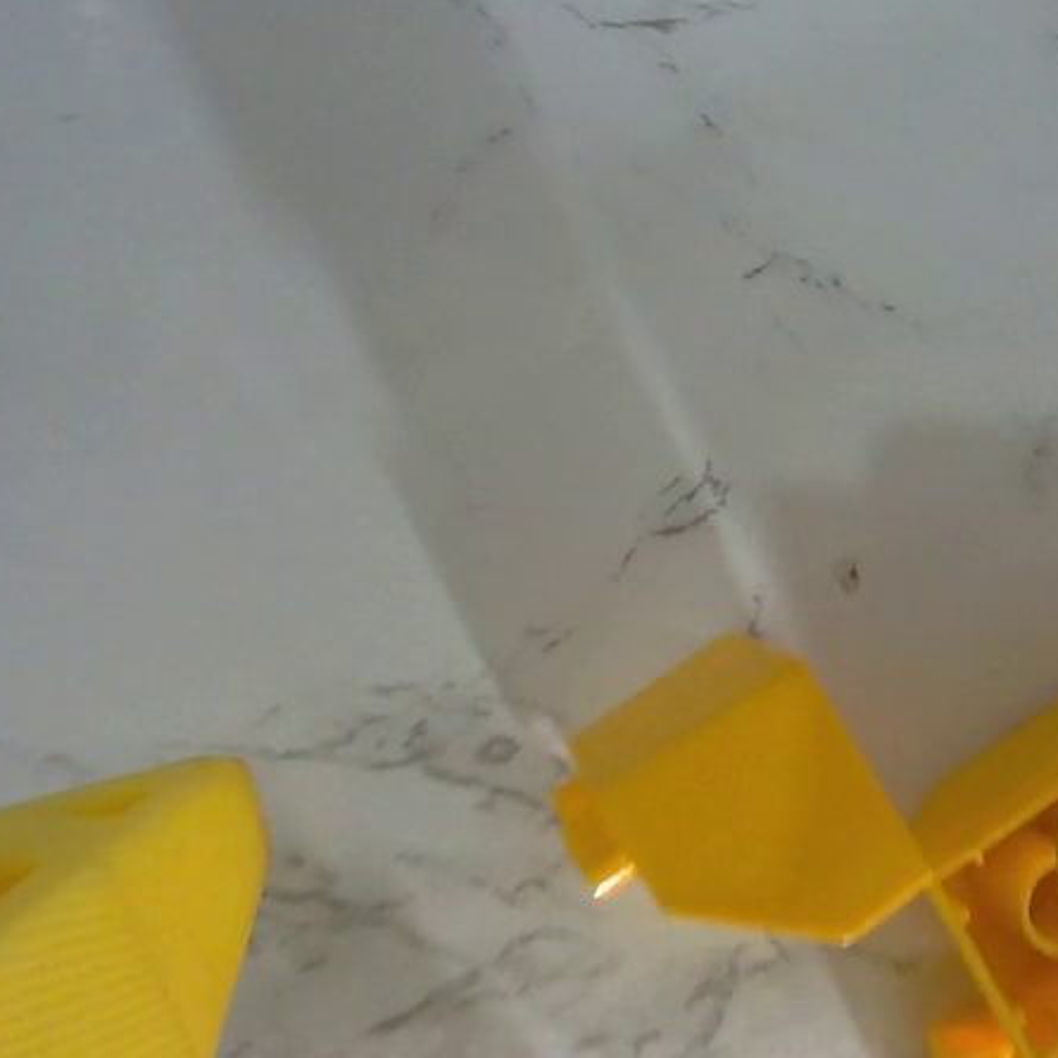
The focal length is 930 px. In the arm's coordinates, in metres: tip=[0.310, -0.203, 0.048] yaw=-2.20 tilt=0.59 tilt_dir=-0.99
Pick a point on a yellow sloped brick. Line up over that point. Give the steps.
Yellow sloped brick: at (728, 788)
Where the gripper would land: (645, 790)
Gap right in the image ~ 0.009 m
Gap up in the image ~ -0.001 m
Image right, in the arm's axes = (cos(yaw), sin(yaw)) = (cos(-2.20), sin(-2.20)) = (-0.589, -0.808)
Image up, in the arm's axes = (-sin(yaw), cos(yaw)) = (0.808, -0.589)
Move = gap right * image right + gap up * image up = 0.009 * (-0.589, -0.808) + (-0.001) * (0.808, -0.589) = (-0.006, -0.007) m
Goal = tip + move = (0.310, -0.203) + (-0.006, -0.007) = (0.304, -0.210) m
Length of the move = sqrt((-0.006)**2 + (-0.007)**2) = 0.009 m
Lined up before the move (within 0.02 m)? 0.009 < 0.02, so yes
